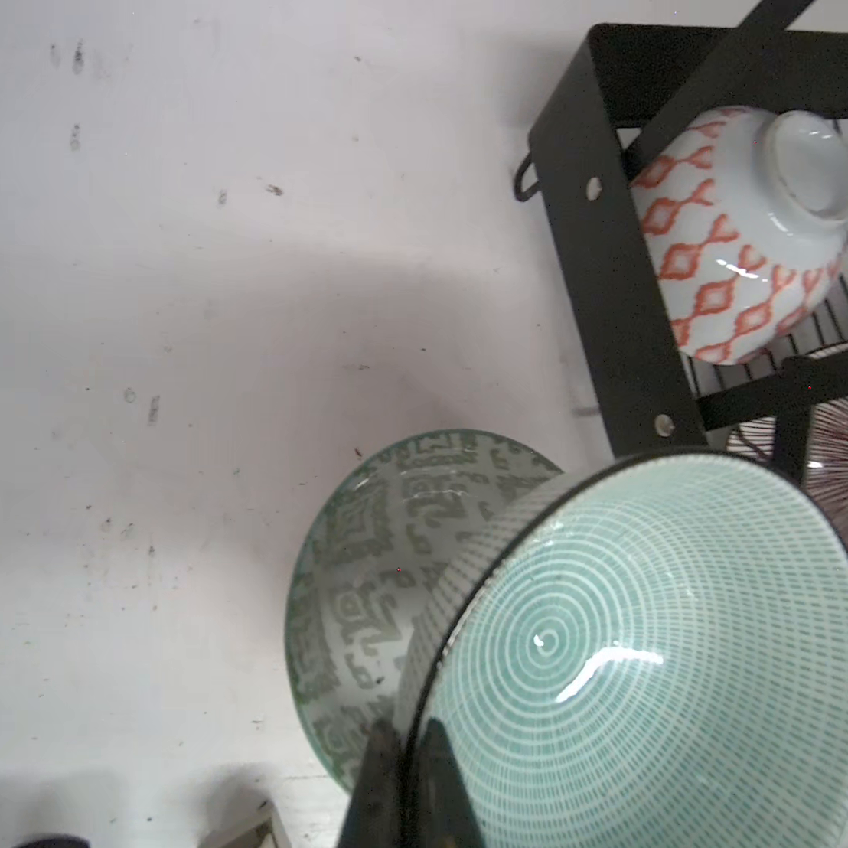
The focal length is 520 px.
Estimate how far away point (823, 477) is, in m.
0.246
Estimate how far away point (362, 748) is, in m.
0.163
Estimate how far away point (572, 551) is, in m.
0.137
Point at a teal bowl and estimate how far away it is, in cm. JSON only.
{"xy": [627, 675], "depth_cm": 14.7}
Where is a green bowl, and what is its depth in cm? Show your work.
Position in the image: (355, 572)
Endpoints: (296, 709), (480, 430)
Size in pixels = √((480 − 296)² + (709 − 430)²) = 334 px
Physical size ≈ 10.1 cm
Depth = focal length × physical size / size in pixels = 520 × 10.1 / 334 = 15.7 cm
